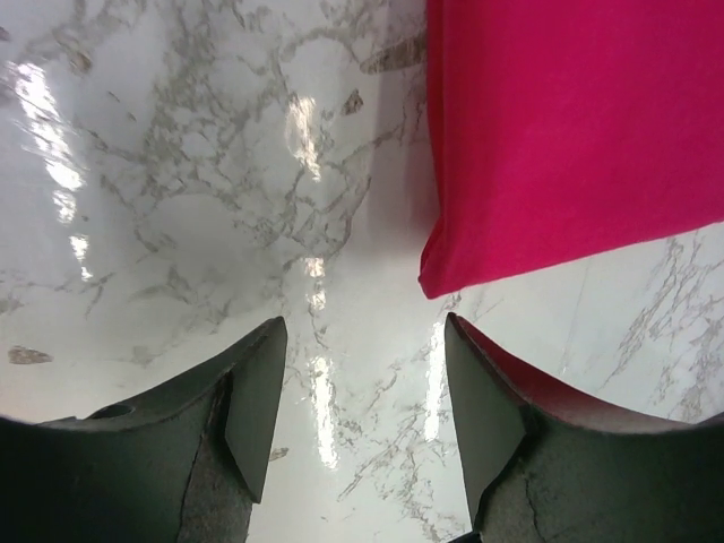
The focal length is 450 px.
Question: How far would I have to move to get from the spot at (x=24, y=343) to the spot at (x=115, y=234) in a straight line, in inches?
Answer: 1.7 inches

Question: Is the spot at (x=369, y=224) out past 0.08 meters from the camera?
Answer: Yes

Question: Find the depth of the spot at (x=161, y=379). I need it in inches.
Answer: 6.1 inches

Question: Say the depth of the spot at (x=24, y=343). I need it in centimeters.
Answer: 13.2 centimeters

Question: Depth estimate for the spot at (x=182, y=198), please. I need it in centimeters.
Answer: 13.3 centimeters

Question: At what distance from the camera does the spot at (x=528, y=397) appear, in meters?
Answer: 0.083 meters

